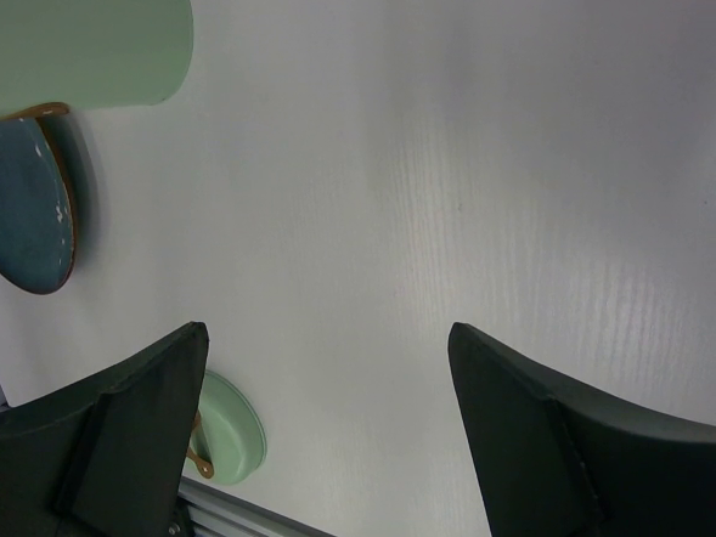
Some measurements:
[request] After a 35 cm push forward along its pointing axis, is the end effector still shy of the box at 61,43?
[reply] no
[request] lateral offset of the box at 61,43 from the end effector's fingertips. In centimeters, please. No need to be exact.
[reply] 13 cm left
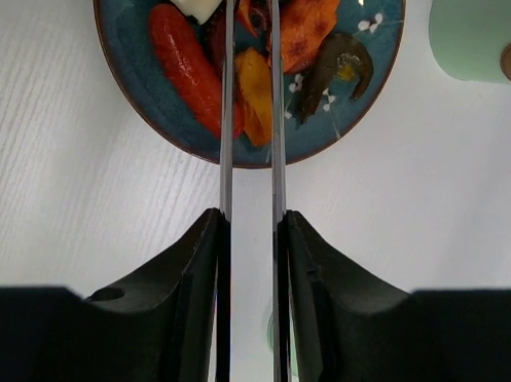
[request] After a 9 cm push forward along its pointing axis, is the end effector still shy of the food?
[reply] yes
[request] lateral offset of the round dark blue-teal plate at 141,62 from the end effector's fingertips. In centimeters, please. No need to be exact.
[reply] 7 cm left
